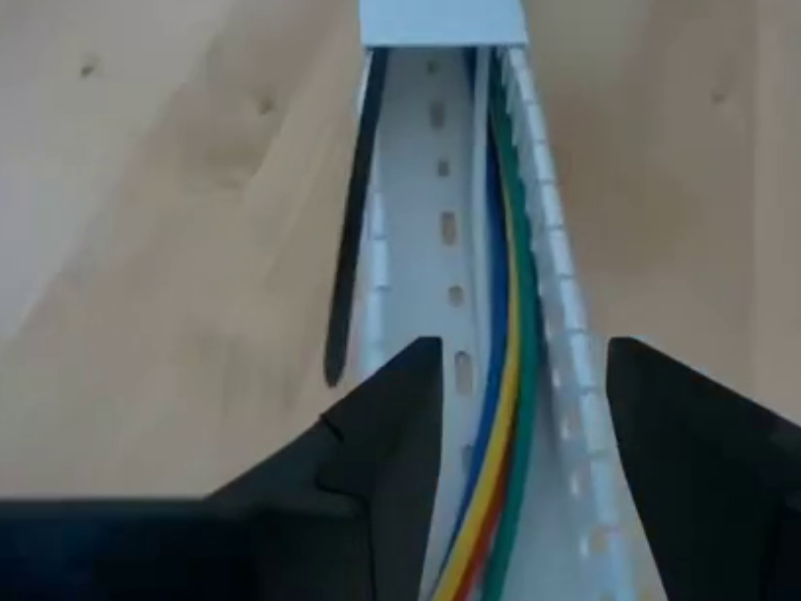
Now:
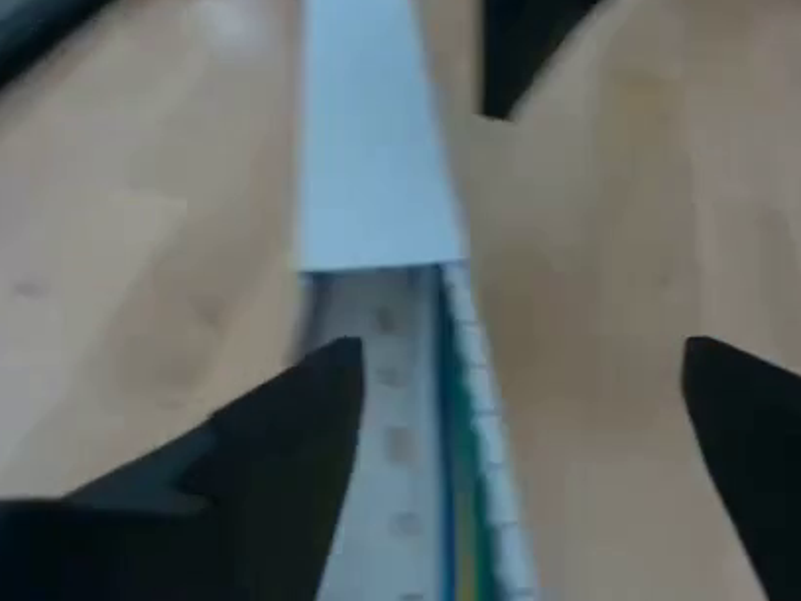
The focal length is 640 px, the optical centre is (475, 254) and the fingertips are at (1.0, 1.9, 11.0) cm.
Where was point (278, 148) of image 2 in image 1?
out of view
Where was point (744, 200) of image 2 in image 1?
out of view
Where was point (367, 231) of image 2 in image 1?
[434, 3]
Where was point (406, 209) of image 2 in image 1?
out of view
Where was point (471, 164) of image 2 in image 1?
out of view
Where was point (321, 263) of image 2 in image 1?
[382, 38]
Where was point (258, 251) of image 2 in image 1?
[311, 43]
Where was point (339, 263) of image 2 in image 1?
[400, 39]
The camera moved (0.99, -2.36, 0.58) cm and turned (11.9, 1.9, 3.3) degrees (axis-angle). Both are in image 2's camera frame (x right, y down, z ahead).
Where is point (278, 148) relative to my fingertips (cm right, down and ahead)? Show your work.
Match in image 1: out of view, so can't triangulate
Depth ≈ 30.0 cm
Right of the camera = (x − centre x) × depth ÷ focal length = (278 − 475) × 30.0 ÷ 640 = -9.2 cm
Down from the camera = (y − centre y) × depth ÷ focal length = (148 − 254) × 30.0 ÷ 640 = -5.0 cm
From the fingertips = (right, down, depth) − fingertips = (-9.2, -5.0, 30.0) − (1.0, 1.9, 11.0) = (-10.2, -6.9, 19.0) cm
Between the fingers? no
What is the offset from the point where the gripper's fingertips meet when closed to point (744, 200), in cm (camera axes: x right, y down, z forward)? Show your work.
Match in image 1: out of view, so can't triangulate
Depth ≈ 29.5 cm
Right of the camera = (x − centre x) × depth ÷ focal length = (744 − 475) × 29.5 ÷ 640 = 12.4 cm
Down from the camera = (y − centre y) × depth ÷ focal length = (200 − 254) × 29.5 ÷ 640 = -2.5 cm
From the fingertips = (right, down, depth) − fingertips = (12.4, -2.5, 29.5) − (1.0, 1.9, 11.0) = (11.4, -4.4, 18.5) cm
Between the fingers? no
